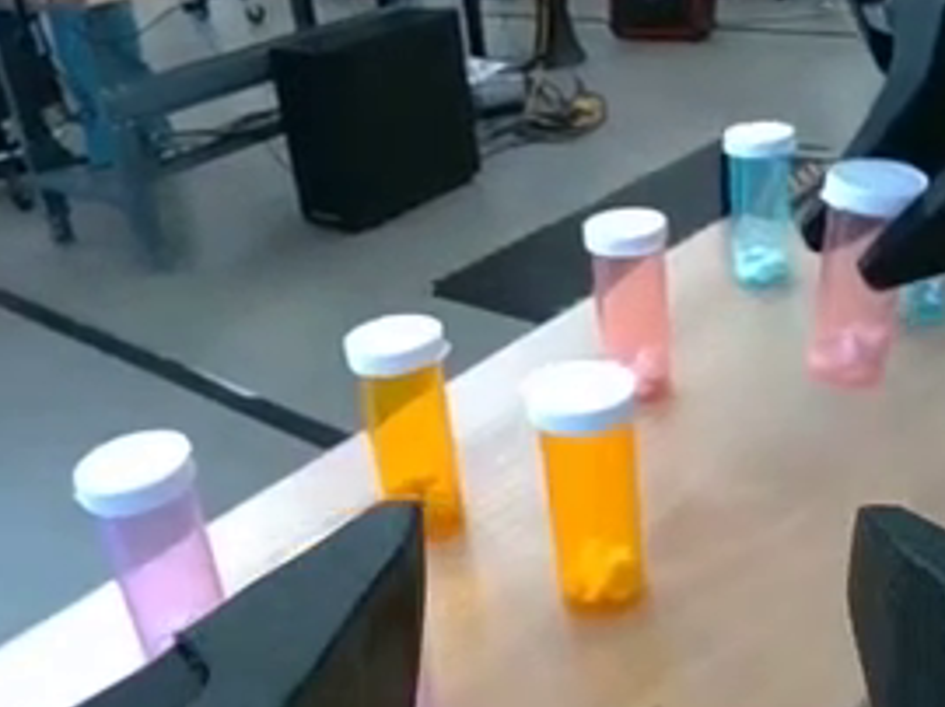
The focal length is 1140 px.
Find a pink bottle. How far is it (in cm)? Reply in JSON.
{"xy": [873, 190], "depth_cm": 30.2}
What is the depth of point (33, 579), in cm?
200.5
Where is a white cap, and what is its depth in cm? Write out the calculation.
Pixel: (134, 474)
Edges: (74, 491), (192, 458)
Span in pixels = √((192 − 74)² + (491 − 458)²) = 123 px
Actual span ≈ 2.6 cm
Distance from the camera = focal length × actual span / span in pixels = 1140 × 2.6 / 123 = 24.1 cm
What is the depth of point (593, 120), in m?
4.102
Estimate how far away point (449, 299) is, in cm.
288.2
